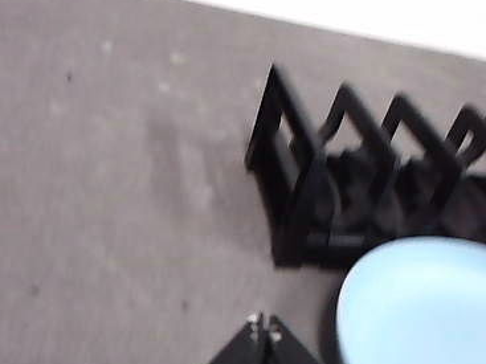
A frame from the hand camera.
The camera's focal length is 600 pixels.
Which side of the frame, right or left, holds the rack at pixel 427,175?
right
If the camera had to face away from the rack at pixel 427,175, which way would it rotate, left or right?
left
